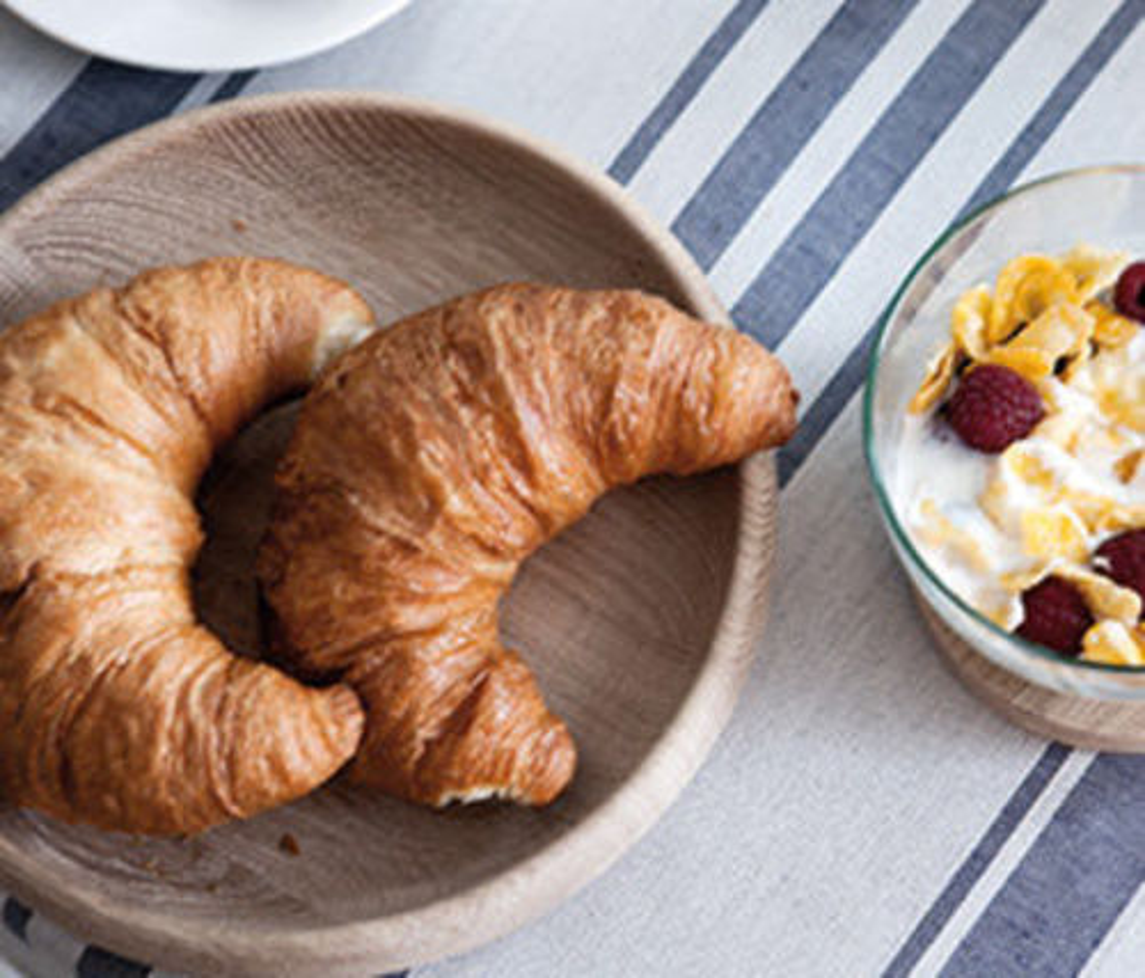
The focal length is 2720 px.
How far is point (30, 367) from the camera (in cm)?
58.6
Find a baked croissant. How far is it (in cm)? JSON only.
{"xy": [479, 505], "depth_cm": 58.1}
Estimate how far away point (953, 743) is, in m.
0.616
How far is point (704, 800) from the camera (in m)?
0.618
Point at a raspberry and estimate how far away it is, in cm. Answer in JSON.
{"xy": [992, 408], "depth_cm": 58.0}
